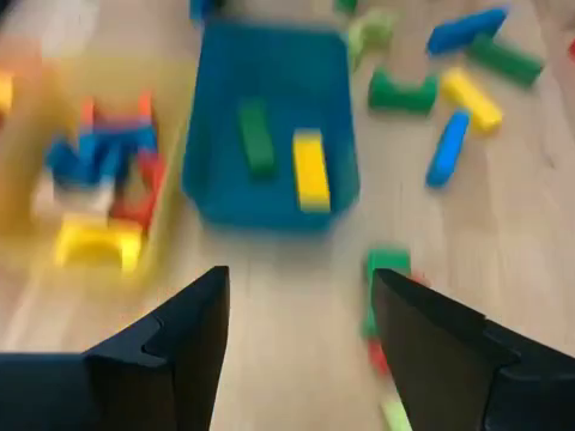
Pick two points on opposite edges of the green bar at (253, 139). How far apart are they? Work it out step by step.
True span ≈ 2.7 cm
Edge pixels: (242, 142), (271, 136)
Span in the image = √((271 − 242)² + (142 − 136)²) = 30 px
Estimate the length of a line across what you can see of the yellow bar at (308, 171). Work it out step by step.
True span ≈ 2.7 cm
Edge pixels: (295, 173), (326, 169)
Span in the image = √((326 − 295)² + (173 − 169)²) = 31 px
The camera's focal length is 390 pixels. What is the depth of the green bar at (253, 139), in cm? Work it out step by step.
Distance = focal length × true span ÷ span in the image = 390 × 2.7 ÷ 30 = 35.1 cm
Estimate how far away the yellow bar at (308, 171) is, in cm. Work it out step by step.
Distance = focal length × true span ÷ span in the image = 390 × 2.7 ÷ 31 = 34.0 cm
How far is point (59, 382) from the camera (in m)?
0.036
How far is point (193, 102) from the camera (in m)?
0.299
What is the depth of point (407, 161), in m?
0.362
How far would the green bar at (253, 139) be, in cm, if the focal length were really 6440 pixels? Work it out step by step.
Distance = focal length × true span ÷ span in the image = 6440 × 2.7 ÷ 30 = 579.6 cm
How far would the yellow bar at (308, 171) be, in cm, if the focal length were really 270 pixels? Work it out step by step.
Distance = focal length × true span ÷ span in the image = 270 × 2.7 ÷ 31 = 23.5 cm
